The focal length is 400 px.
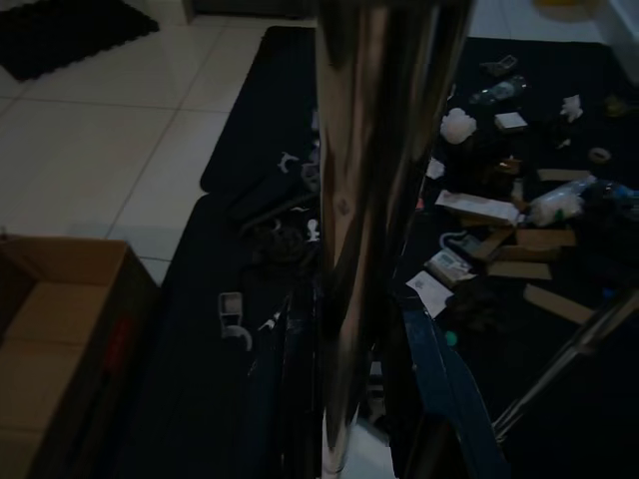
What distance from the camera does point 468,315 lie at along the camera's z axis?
78.2cm

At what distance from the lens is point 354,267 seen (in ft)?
0.240

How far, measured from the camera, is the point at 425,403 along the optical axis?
0.064 m

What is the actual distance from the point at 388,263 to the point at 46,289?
0.959 meters

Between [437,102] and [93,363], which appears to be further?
[93,363]

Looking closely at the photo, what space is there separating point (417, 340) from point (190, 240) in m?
0.895

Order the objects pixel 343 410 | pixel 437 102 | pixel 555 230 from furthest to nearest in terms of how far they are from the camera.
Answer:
pixel 555 230 > pixel 343 410 > pixel 437 102

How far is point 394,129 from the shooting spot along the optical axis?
0.061m

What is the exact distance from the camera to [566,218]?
3.045 ft

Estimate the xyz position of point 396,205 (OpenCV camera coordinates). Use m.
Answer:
(0.012, -0.007, 0.067)

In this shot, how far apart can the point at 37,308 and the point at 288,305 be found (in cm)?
92.1

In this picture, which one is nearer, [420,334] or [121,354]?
[420,334]

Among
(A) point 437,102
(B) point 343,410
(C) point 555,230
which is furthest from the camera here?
(C) point 555,230

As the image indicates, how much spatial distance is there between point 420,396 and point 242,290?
2.604 ft

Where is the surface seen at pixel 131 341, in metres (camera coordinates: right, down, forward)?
(-0.348, 0.174, 0.736)

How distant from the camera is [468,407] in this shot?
0.064m

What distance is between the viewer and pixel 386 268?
0.248 ft

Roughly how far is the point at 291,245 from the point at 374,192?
2.606 ft

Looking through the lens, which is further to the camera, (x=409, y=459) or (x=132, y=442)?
(x=132, y=442)

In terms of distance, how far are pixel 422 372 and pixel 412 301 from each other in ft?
0.067

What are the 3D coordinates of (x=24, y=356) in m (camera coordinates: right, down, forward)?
(-0.557, 0.206, 0.754)

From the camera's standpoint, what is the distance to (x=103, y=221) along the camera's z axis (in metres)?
0.949

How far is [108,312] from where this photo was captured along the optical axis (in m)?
0.654
